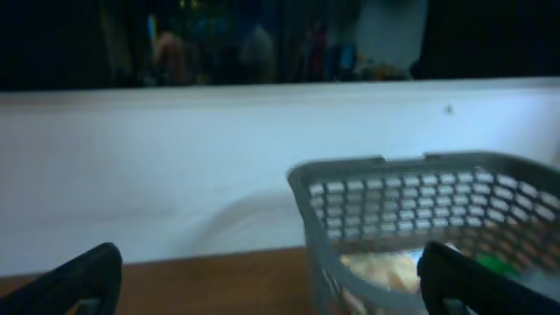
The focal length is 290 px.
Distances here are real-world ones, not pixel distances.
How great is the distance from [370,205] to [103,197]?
0.549m

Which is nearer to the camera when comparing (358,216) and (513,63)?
(358,216)

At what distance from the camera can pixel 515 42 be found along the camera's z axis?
65.0 centimetres

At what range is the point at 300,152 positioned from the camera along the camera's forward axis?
0.630 m

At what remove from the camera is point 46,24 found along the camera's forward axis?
0.519m

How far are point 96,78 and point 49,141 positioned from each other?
15.3cm

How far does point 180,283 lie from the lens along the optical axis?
1.963 feet

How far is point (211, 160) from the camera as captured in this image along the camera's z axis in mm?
609

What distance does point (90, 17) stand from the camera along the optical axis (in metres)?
0.526

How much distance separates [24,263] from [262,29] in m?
0.733

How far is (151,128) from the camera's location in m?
0.569

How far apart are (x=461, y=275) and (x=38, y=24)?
2.359 feet

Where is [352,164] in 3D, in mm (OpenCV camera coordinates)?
(125, 10, 498)

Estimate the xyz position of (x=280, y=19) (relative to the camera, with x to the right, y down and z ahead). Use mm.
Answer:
(-1, -279, 570)

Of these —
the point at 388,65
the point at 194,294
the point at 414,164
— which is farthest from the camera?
the point at 388,65

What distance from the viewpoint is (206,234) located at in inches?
26.23

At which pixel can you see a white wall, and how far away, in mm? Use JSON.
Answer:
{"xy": [140, 175], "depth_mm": 597}

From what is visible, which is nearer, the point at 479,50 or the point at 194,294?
the point at 194,294
